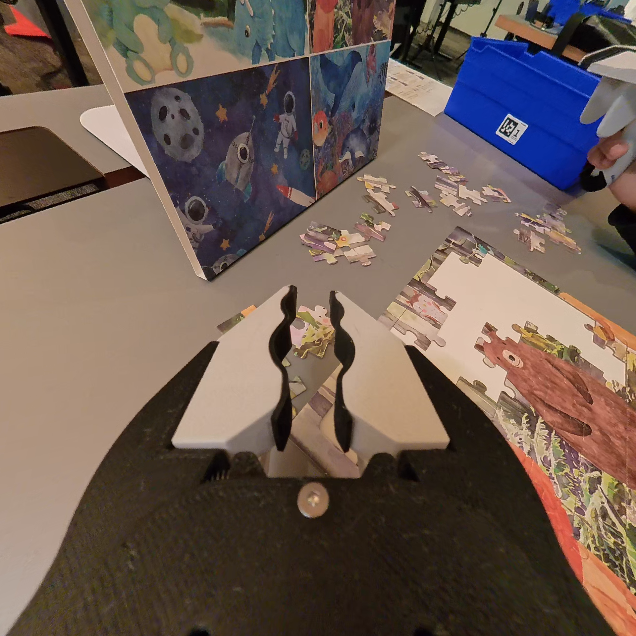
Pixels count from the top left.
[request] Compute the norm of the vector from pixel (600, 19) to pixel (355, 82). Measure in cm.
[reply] roughly 155.6 cm
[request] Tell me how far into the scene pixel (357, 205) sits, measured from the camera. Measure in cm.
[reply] About 29.6 cm from the camera.
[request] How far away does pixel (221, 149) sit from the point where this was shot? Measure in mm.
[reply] Pixel (221, 149) sits about 168 mm away.
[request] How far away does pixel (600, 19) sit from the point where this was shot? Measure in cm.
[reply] Looks like 100.7 cm.
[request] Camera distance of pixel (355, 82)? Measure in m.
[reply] 0.261 m from the camera.
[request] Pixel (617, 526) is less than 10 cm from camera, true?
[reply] no
